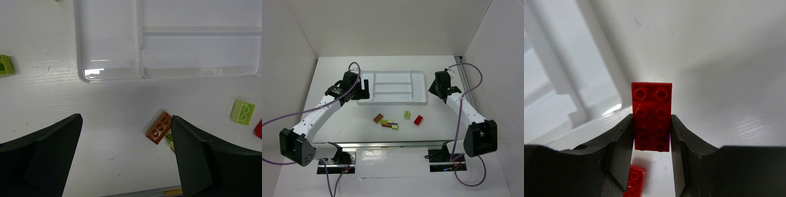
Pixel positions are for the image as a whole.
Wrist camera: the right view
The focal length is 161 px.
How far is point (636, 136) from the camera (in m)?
0.14
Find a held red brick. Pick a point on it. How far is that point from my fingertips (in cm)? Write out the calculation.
Where the fingertips would meet: at (652, 118), depth ≈ 14.9 cm
Held red brick: at (651, 111), depth ≈ 13.2 cm
Forward = object depth - fingertip depth = 13.2 - 14.9 = -1.7 cm
Right of the fingertips ≈ 0.0 cm
Down from the fingertips ≈ -0.8 cm
Straight-line distance = √(forward² + right² + down²) = √((-1.7)² + 0.0² + (-0.8)²) = 1.9 cm
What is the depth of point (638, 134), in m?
0.14
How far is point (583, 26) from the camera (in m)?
0.25
